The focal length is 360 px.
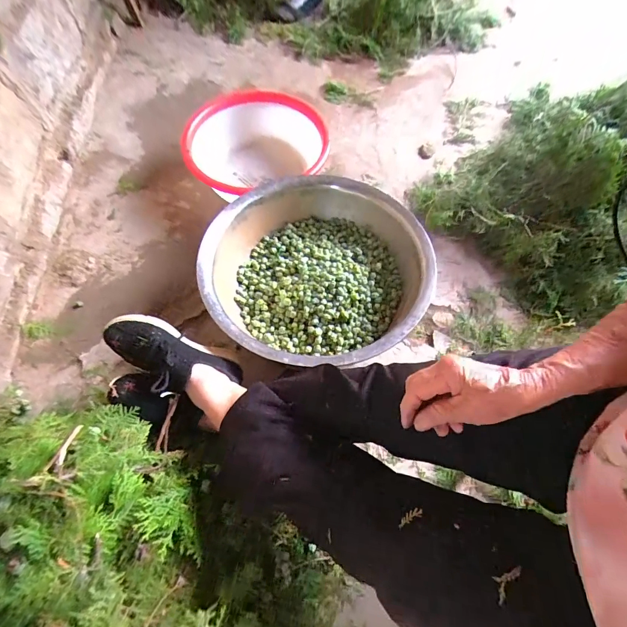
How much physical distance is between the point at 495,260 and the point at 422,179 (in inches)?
12.93

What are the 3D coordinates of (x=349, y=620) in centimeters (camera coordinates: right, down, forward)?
(5.5, 46.7, 55.2)

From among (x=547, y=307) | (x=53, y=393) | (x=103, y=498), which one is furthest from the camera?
(x=547, y=307)

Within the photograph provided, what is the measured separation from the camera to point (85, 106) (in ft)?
3.459

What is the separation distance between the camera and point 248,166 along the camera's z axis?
99.5cm

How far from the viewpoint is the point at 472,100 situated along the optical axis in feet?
3.701

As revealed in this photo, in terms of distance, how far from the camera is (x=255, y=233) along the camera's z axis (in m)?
0.860

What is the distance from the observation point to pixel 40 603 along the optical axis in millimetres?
393

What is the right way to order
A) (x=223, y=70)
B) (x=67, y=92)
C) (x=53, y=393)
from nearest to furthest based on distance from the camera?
(x=53, y=393) → (x=67, y=92) → (x=223, y=70)

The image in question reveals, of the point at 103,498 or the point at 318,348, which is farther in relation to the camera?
the point at 318,348

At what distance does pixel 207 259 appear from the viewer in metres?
0.700

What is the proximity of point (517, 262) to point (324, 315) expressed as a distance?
47.1cm

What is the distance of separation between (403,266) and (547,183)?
38.3 cm

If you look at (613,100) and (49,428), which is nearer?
(49,428)

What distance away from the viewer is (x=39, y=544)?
1.330 feet

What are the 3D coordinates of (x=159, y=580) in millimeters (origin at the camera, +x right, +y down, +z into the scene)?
(-193, 335, 455)

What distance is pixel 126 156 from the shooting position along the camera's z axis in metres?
1.037

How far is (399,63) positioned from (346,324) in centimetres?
101.1

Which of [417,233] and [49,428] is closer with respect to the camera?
[49,428]

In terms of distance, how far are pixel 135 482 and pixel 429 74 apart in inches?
53.28

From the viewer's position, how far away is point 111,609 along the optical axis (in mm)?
399

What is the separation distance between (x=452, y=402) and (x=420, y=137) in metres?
0.962

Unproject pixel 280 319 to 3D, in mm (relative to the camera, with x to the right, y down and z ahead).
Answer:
(-69, 12, 768)
